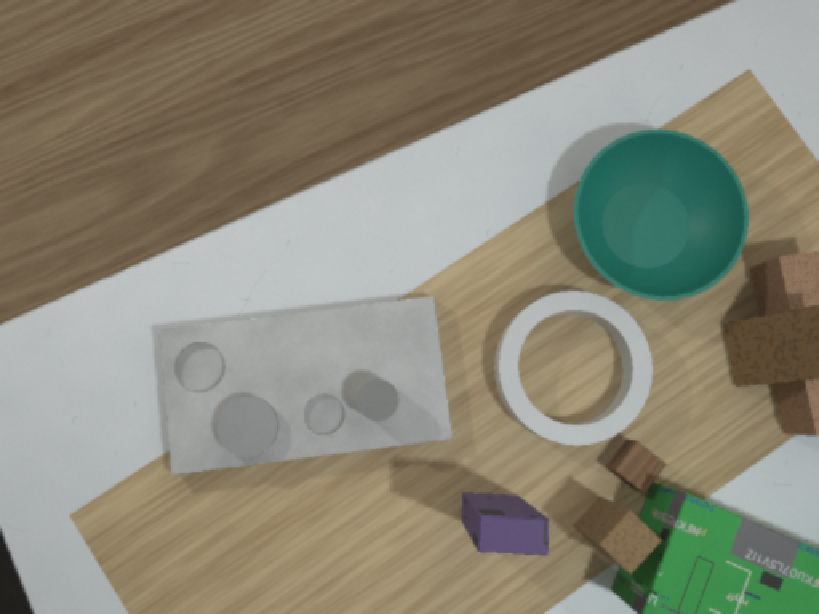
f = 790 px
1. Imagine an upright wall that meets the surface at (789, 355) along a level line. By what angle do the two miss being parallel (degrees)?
23
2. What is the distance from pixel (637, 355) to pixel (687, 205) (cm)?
12
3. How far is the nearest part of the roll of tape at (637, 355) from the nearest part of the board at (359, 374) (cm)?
4
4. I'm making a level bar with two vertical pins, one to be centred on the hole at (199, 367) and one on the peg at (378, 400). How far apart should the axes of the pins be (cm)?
12
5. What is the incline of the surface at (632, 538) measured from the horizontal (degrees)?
0
